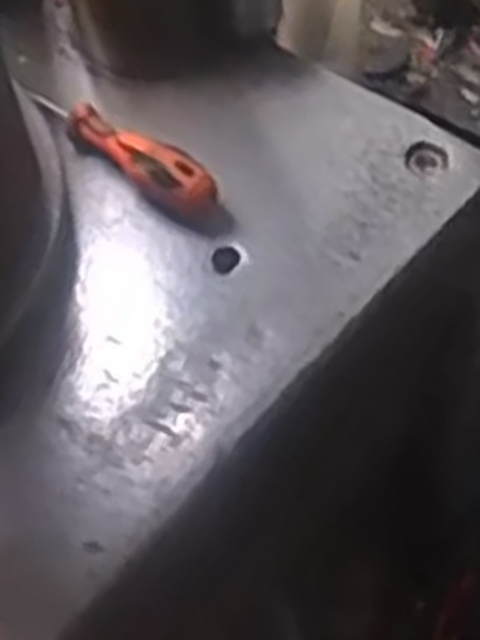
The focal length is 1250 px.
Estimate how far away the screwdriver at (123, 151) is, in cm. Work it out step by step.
Edge pixels: (24, 87), (194, 220)
Physical size across the line of sight ≈ 9.4 cm
Apparent size = √((194 − 24)² + (220 − 87)²) = 216 px
Depth = focal length × physical size / apparent size = 1250 × 9.4 / 216 = 54.4 cm
